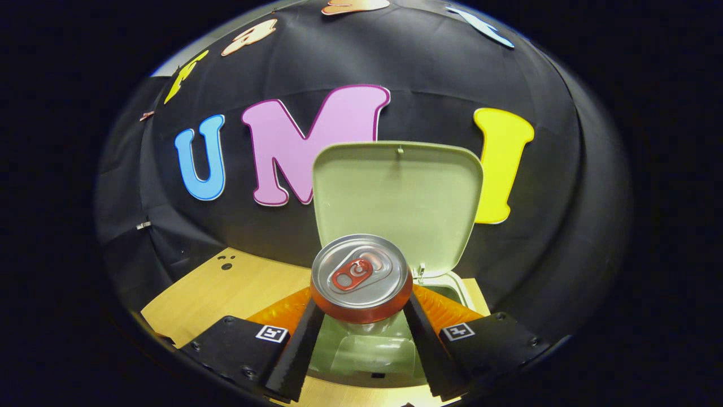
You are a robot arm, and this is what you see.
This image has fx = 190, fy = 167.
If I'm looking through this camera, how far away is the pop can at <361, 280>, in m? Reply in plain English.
Judging by eye, the pop can at <361, 280> is 0.089 meters from the camera.
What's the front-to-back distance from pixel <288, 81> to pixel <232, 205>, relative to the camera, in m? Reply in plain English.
From the camera, pixel <232, 205> is more distant than pixel <288, 81> by 0.199 meters.
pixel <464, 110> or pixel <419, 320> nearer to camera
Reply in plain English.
Comparing pixel <464, 110> and pixel <419, 320>, the smaller distance from the camera belongs to pixel <419, 320>.
